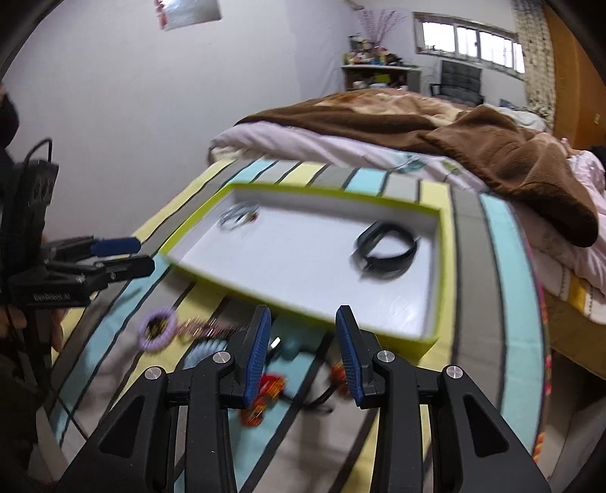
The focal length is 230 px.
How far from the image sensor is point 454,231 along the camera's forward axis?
231mm

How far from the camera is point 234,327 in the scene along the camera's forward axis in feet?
0.627

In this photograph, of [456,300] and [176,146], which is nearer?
[456,300]

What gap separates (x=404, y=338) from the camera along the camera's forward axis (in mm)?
132

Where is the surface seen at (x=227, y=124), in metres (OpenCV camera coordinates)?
(-0.483, -0.844, 1.290)

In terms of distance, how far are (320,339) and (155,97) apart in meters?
1.387

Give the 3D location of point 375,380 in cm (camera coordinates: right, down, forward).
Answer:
(2.5, 4.3, 6.9)

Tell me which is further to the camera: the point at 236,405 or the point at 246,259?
the point at 246,259

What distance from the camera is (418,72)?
1596 mm

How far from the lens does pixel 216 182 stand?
1.276 ft

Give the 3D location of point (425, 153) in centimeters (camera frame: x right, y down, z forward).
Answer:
(29.9, -24.3, 46.5)

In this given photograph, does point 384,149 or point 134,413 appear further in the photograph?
point 384,149

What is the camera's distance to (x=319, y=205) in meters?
0.277

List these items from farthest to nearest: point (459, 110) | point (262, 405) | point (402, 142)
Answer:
point (459, 110)
point (402, 142)
point (262, 405)

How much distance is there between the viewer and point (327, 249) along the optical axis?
23.7cm

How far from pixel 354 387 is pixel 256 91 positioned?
5.749 ft

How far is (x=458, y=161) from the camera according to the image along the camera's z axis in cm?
40.5

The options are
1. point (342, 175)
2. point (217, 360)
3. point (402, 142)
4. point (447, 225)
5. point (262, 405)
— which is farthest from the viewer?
point (402, 142)

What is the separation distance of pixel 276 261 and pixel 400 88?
233.8 cm

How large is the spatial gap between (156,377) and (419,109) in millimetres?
1182

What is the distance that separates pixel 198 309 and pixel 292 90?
1.913 m

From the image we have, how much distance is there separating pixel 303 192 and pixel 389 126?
520 millimetres

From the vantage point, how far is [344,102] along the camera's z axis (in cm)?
83.4
